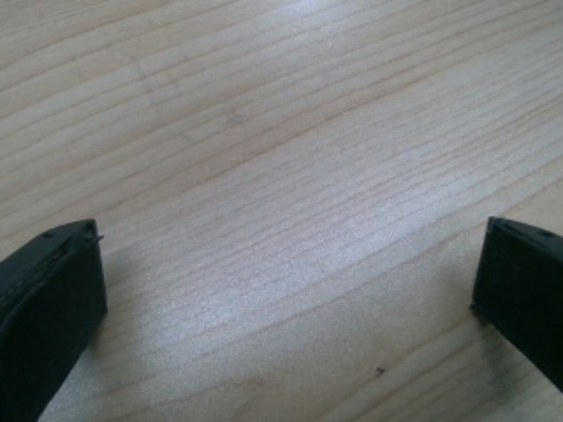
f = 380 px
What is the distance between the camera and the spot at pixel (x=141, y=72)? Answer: 5.0 in
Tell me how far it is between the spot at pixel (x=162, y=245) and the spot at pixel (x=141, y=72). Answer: 2.5 in
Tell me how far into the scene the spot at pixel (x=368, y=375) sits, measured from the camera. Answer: 3.6 in
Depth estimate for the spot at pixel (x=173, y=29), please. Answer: 5.4 in
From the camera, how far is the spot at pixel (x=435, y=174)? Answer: 4.6 in
